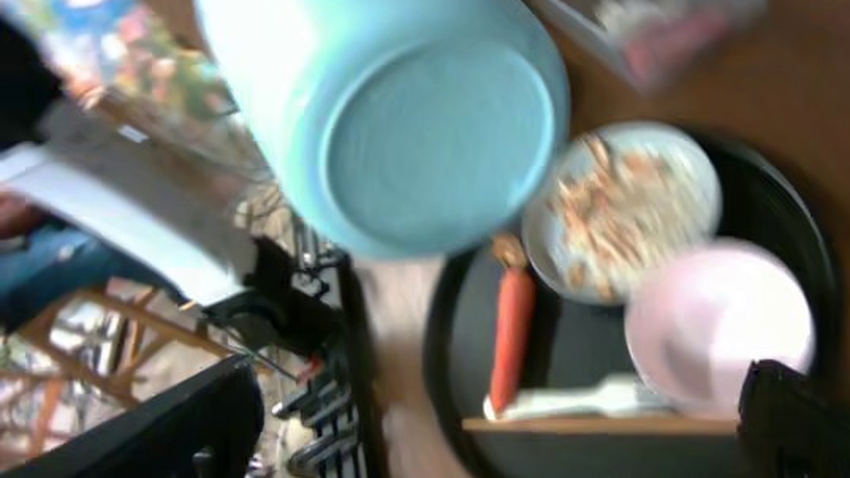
State the distance between the gripper fingertips and the round tray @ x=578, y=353. Looks like 0.363 m.
